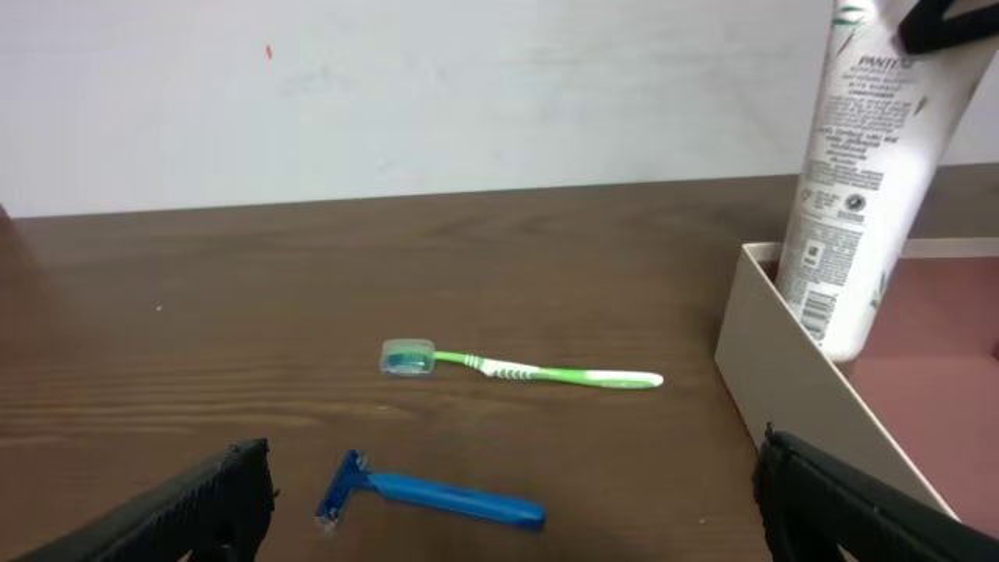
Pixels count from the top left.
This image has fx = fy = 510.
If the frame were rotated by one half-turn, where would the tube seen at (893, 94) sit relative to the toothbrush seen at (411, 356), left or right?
left
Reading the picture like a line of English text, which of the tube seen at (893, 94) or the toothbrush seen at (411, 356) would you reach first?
the toothbrush
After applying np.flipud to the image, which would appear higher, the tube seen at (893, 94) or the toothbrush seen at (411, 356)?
the toothbrush
